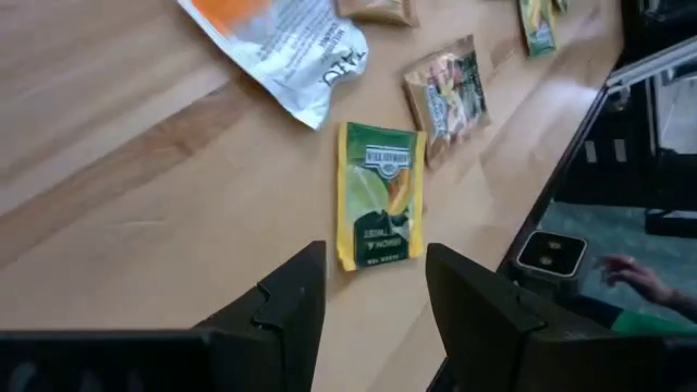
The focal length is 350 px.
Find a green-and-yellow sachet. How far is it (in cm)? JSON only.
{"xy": [379, 196], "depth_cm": 19.5}
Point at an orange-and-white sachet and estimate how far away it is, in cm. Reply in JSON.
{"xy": [281, 44], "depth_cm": 14.9}
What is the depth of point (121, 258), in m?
0.120
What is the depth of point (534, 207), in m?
0.337
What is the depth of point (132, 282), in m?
0.122
